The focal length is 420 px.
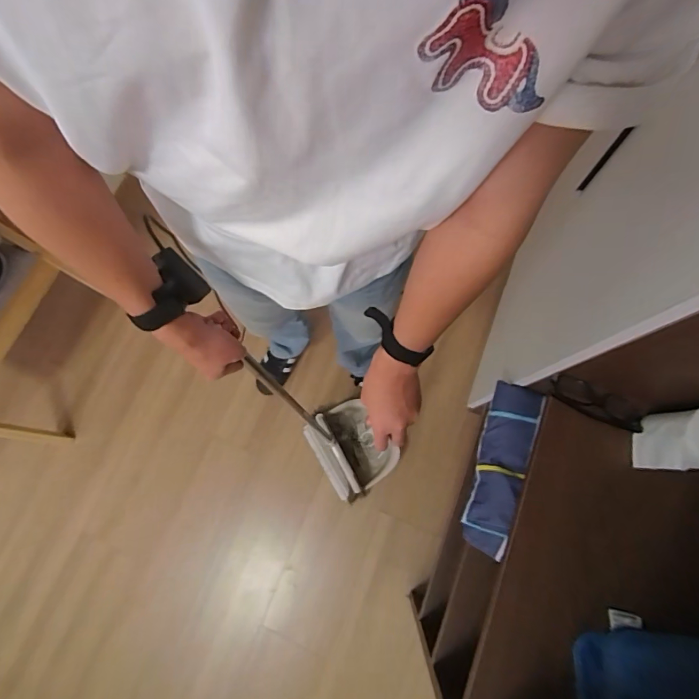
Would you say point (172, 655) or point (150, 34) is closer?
point (150, 34)

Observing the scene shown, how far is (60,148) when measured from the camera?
0.316m

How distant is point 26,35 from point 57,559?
149.4 cm

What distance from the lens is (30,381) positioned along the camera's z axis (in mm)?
1458

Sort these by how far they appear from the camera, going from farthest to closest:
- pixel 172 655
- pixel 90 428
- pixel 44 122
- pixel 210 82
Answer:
pixel 90 428 → pixel 172 655 → pixel 44 122 → pixel 210 82

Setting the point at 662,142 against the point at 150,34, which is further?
the point at 662,142

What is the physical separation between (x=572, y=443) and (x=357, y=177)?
590 mm

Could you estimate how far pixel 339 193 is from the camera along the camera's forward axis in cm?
32.0

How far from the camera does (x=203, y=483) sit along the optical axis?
1.309 m

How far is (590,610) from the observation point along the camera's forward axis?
631 mm

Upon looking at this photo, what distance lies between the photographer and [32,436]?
1286 millimetres

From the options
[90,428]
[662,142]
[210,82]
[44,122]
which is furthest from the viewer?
[90,428]

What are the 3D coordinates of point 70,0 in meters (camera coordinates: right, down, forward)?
(-0.119, -0.149, 0.169)

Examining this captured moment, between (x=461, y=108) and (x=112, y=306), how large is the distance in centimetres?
150.5

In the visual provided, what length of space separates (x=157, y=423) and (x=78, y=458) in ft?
0.901

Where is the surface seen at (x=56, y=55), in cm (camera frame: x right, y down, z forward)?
(-14.3, -14.3, 19.5)

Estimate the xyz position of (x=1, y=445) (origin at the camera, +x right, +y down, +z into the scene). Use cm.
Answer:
(-115.1, 31.3, 139.7)

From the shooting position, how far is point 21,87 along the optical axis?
24.5cm

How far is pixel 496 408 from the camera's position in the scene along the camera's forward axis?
0.861 m

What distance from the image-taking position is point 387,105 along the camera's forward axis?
0.754 ft

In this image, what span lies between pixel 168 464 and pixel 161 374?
0.291 m

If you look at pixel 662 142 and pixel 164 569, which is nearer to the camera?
pixel 662 142

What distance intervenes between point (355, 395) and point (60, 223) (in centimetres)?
110.3
